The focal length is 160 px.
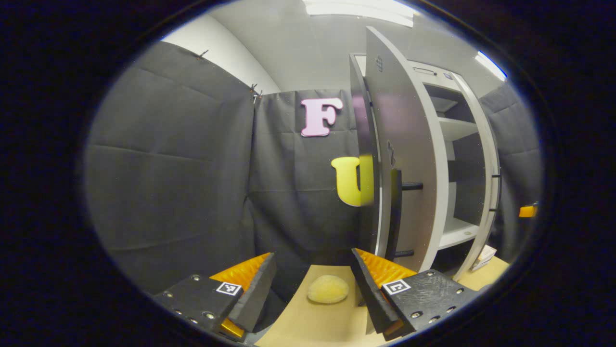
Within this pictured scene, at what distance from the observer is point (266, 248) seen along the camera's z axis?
88.9cm

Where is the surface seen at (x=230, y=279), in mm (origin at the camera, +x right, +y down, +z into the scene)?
(-56, 85, 77)

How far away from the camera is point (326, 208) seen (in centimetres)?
89.4

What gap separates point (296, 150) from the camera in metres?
0.947

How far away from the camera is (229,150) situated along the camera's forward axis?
2.585ft

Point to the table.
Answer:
(308,323)

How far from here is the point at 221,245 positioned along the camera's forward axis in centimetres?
63.0

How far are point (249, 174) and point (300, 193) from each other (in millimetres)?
351

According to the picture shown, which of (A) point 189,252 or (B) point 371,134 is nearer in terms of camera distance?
(B) point 371,134

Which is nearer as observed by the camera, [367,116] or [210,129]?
[367,116]

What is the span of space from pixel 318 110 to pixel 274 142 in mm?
395

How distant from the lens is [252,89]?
0.982 meters

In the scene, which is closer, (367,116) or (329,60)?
(367,116)

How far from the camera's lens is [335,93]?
3.162ft

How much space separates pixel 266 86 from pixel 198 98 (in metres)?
1.540

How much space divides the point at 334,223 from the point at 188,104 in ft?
3.569

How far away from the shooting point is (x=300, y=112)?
975 millimetres

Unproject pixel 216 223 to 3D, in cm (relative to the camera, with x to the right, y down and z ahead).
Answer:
(-45.5, 27.1, 64.0)
